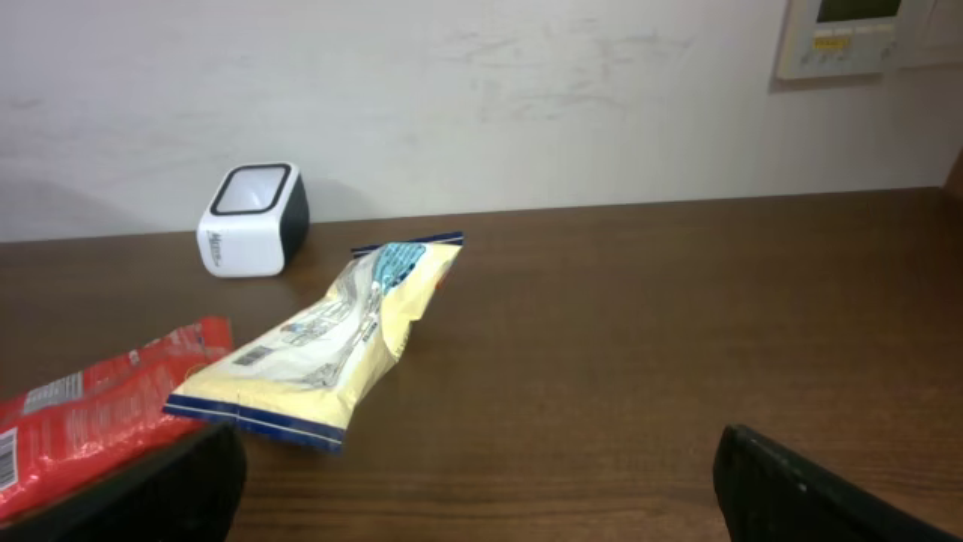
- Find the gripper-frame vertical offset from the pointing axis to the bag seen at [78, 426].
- 14 cm down.
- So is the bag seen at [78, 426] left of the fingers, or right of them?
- Left.
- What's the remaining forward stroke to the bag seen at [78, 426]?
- ~16 cm.
